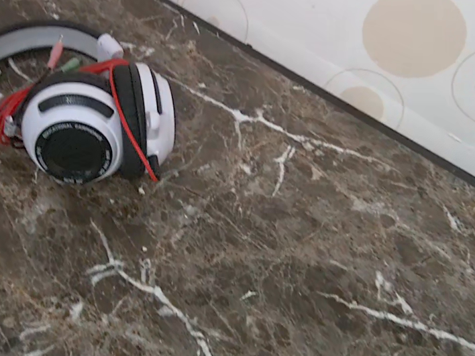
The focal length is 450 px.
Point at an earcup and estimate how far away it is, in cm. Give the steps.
Location: (125, 72)
Endpoints: (126, 65), (135, 177)
Apparent size = sqrt((135 - 126)^2 + (177 - 65)^2) = 112 px
Actual size ≈ 9.5 cm
Depth = focal length * actual size / apparent size = 450 * 9.5 / 112 = 38.2 cm
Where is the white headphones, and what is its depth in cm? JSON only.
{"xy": [93, 119], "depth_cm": 37.7}
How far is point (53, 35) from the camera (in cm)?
51.3
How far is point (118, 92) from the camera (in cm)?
38.9
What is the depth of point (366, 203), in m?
0.484
